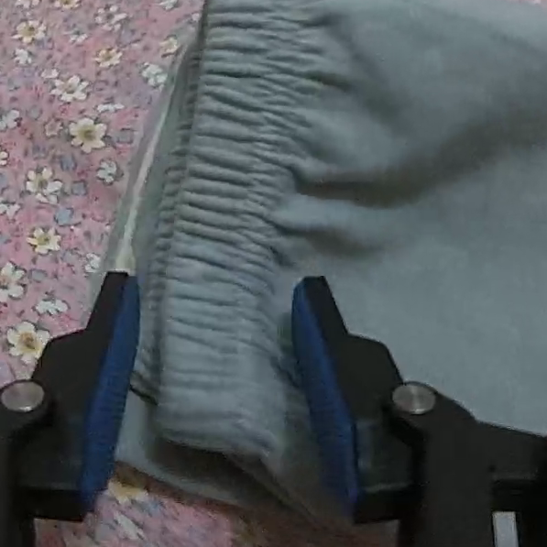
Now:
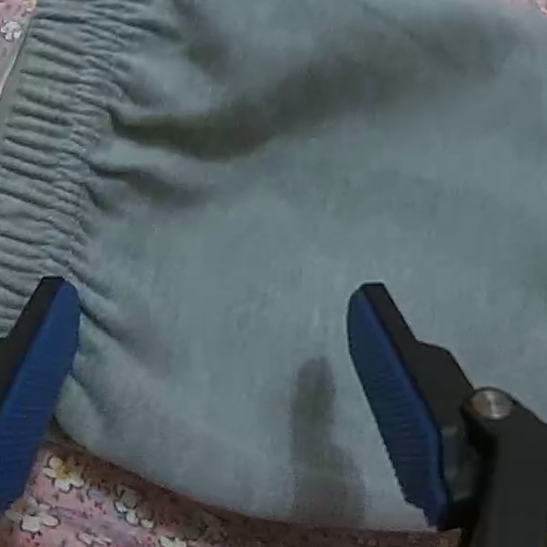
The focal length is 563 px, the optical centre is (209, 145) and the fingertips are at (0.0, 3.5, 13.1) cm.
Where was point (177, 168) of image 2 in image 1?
[355, 223]
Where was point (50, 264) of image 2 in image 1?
[245, 323]
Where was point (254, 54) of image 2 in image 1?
[428, 105]
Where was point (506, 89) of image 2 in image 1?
out of view
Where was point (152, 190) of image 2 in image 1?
[331, 246]
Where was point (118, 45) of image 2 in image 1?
[294, 99]
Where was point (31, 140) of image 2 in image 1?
[213, 204]
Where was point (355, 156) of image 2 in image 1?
[514, 200]
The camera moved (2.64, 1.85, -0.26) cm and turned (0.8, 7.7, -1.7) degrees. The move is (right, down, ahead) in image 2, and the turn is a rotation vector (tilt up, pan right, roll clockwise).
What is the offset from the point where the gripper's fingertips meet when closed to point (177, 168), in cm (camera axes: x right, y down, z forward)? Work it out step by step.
Same point in image 1: (355, 223)
Lens distortion: small
With the camera's turn undone = (355, 223) rotated by (-0.8, -7.7, 1.7) degrees = (274, 232)
Disparity in x = 274 - 177 = 97 px
Pixels from centre = 274 - 209 = 65 px
Depth = (focal length * move right - pixels from centre * move ahead) / disparity = (563 * 2.64 - 65 * (-0.26)) / 97 = (1486.32 - (-16.9)) / 97 = 1503.22 / 97 = 15.5 cm
Right of the camera = (x - centre x) * depth / focal length = (177 - 209) * 15.5 / 563 = -0.9 cm
Down from the camera = (y - centre y) * depth / focal length = (168 - 145) * 15.5 / 563 = 0.6 cm
From the fingertips = (right, down, depth) - fingertips = (-0.9, 0.6, 15.5) - (0.0, 3.5, 13.1) = (-0.9, -2.9, 2.4) cm
Between the fingers? no
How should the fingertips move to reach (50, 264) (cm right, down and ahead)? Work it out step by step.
Same point in image 1: (245, 323)
Lens distortion: small
With the camera's turn undone = (245, 323) rotated by (-0.8, -7.7, 1.7) degrees = (164, 332)
Disparity in x = 164 - 50 = 114 px
Pixels from centre = 164 - 209 = -45 px
Depth = (focal length * move right - pixels from centre * move ahead) / disparity = (563 * 2.64 - (-45) * (-0.26)) / 114 = (1486.32 - 11.7) / 114 = 1474.62 / 114 = 12.9 cm
Right of the camera ≈ -3.8 cm
Down from the camera ≈ 2.9 cm
From the fingertips = (right, down, depth) - fingertips = (-3.8, 2.9, 12.9) - (0.0, 3.5, 13.1) = (-3.8, -0.6, -0.2) cm
Between the fingers? maybe
